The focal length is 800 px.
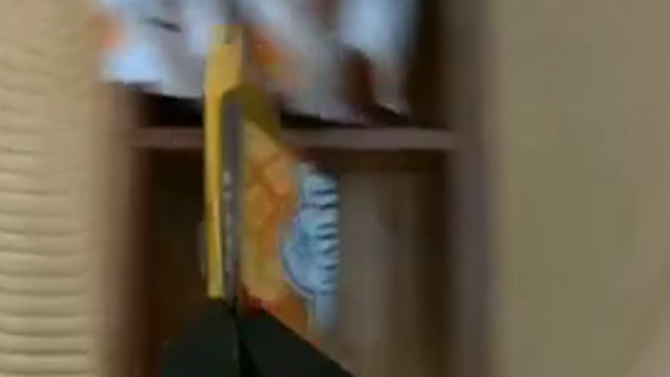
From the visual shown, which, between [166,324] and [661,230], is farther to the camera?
[661,230]

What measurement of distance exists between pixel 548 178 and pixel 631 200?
2.2cm

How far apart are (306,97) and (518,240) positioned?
0.301ft

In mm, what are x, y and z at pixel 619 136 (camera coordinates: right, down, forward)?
(72, -13, 227)

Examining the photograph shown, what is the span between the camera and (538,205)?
22.3 centimetres

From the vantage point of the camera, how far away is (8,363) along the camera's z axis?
200 mm

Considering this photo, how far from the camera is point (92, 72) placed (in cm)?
21.0

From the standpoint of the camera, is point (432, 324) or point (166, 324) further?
point (432, 324)

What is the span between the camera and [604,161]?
0.226m

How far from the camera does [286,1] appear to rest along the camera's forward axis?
146 millimetres

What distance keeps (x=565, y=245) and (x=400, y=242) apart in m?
0.043

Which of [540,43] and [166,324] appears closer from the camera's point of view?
[166,324]

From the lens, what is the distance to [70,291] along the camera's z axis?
0.669 ft

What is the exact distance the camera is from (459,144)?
0.170 meters

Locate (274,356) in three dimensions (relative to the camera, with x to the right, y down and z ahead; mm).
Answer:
(-7, 18, 88)

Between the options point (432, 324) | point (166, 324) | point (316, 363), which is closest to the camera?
point (316, 363)

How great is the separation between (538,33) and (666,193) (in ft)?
0.174

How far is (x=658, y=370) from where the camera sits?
0.734 ft

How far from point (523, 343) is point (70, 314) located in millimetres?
118

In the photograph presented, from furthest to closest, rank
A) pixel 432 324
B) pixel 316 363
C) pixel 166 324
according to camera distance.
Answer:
pixel 432 324 → pixel 166 324 → pixel 316 363

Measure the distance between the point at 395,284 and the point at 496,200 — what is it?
0.035 meters

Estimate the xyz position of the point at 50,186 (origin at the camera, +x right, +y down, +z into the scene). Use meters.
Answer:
(-0.077, -0.001, 0.206)

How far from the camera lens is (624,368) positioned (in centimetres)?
22.2
